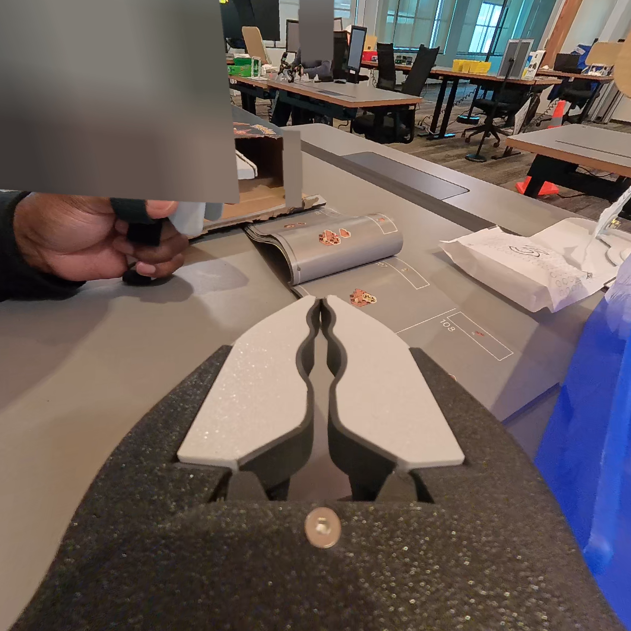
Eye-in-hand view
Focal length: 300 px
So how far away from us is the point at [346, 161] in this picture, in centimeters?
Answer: 59.2 cm.
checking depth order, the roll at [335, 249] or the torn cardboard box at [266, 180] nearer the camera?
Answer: The roll.
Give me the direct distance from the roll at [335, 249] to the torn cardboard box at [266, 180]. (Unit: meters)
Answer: 0.281 m.
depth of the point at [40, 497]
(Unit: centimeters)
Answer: 15.5 cm.
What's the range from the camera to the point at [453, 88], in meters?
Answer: 3.873 m.
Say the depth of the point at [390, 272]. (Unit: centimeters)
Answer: 30.1 cm.
